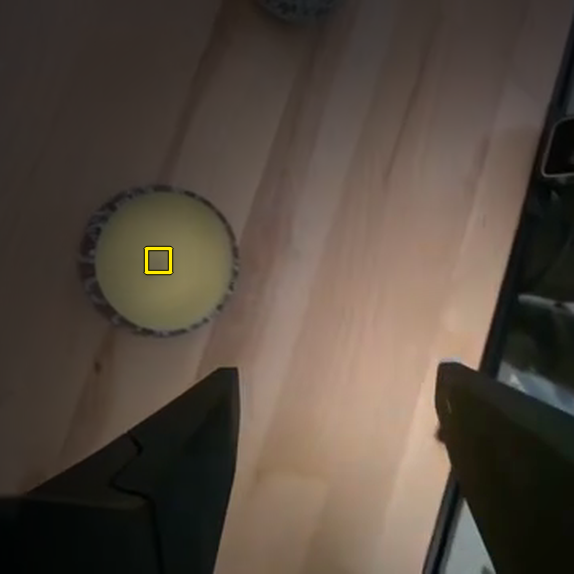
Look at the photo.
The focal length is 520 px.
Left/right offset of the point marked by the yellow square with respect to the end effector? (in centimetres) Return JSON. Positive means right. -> {"right_cm": -6.2}
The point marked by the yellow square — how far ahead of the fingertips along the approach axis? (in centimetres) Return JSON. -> {"value_cm": 10.3}
